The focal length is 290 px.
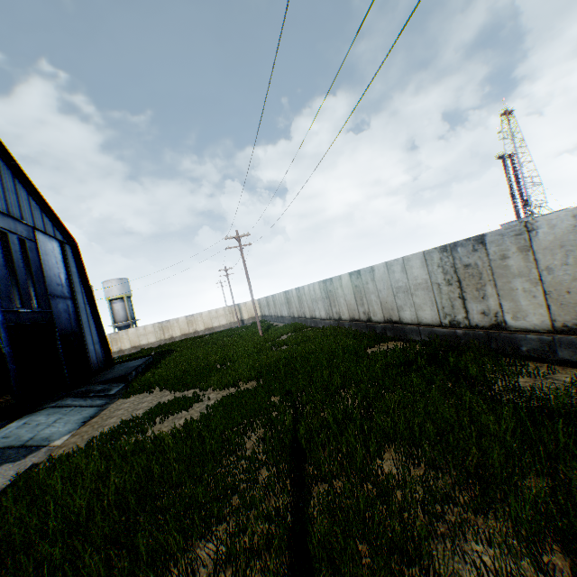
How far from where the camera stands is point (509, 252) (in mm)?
7922

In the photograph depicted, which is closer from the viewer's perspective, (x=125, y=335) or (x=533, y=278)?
(x=533, y=278)

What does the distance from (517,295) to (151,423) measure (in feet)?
39.1

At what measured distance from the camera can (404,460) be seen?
190 inches

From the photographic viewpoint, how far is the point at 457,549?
133 inches

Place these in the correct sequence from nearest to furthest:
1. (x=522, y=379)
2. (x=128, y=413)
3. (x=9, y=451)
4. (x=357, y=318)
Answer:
(x=522, y=379)
(x=9, y=451)
(x=128, y=413)
(x=357, y=318)

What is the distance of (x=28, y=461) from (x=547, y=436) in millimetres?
13058

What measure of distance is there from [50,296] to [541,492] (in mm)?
23903

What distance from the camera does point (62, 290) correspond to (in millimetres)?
20328

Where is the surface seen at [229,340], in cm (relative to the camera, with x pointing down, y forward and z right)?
(506, 2816, -576)

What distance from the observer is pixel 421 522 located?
3.51 metres

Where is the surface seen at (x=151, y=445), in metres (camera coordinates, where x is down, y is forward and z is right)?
(3.96, 7.27, -3.46)

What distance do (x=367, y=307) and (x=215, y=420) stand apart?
33.6 ft

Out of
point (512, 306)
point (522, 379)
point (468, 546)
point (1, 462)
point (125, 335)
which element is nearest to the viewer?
point (468, 546)

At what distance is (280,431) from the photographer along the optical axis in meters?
7.00

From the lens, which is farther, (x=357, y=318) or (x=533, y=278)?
(x=357, y=318)

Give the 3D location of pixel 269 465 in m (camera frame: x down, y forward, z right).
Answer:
(3.53, 5.75, -0.39)

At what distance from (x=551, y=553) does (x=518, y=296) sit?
6527 millimetres

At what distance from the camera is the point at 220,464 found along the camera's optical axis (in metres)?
6.48

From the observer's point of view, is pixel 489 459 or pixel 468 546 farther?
pixel 489 459

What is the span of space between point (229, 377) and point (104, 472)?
253 inches

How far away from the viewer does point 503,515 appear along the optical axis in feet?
11.7

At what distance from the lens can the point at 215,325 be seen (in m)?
47.4
